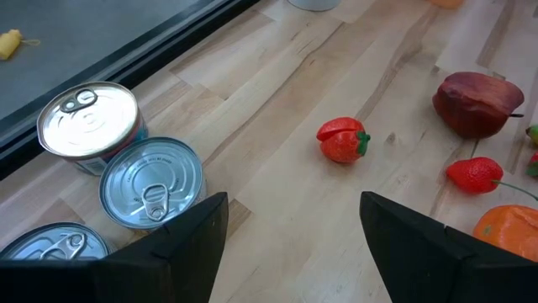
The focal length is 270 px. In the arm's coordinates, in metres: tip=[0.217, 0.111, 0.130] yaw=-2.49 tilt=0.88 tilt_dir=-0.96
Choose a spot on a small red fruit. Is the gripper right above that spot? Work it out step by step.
Small red fruit: at (475, 173)
Where the gripper would land: (276, 262)
Gap right in the picture ~ 0.191 m
Gap up in the picture ~ 0.076 m
Picture right, in the arm's axes = (cos(yaw), sin(yaw)) = (cos(-2.49), sin(-2.49)) = (-0.795, -0.606)
Picture up, in the arm's axes = (-sin(yaw), cos(yaw)) = (0.606, -0.795)
Move = gap right * picture right + gap up * picture up = 0.191 * (-0.795, -0.606) + 0.076 * (0.606, -0.795) = (-0.106, -0.176) m
Target = tip + move = (0.217, 0.111) + (-0.106, -0.176) = (0.111, -0.065) m
Distance to move = sqrt((-0.106)**2 + (-0.176)**2) = 0.205 m
Lined up (within 0.02 m)? 0.205 >= 0.02, so no
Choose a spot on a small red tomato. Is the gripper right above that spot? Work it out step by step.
Small red tomato: at (345, 139)
Where the gripper would land: (276, 262)
Gap right in the picture ~ 0.064 m
Gap up in the picture ~ 0.104 m
Picture right, in the arm's axes = (cos(yaw), sin(yaw)) = (cos(-2.49), sin(-2.49)) = (-0.795, -0.606)
Picture up, in the arm's axes = (-sin(yaw), cos(yaw)) = (0.606, -0.795)
Move = gap right * picture right + gap up * picture up = 0.064 * (-0.795, -0.606) + 0.104 * (0.606, -0.795) = (0.012, -0.121) m
Target = tip + move = (0.217, 0.111) + (0.012, -0.121) = (0.229, -0.010) m
Distance to move = sqrt(0.012**2 + (-0.121)**2) = 0.122 m
Lined up (within 0.02 m)? 0.122 >= 0.02, so no
